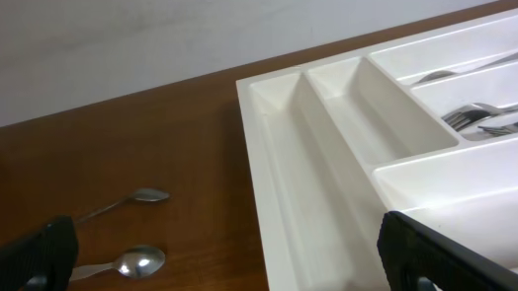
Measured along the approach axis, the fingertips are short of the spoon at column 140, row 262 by 5.0 inches.
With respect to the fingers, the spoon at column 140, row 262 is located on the left.
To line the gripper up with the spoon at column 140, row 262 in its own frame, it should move 3.1 inches left and 6.7 inches down.
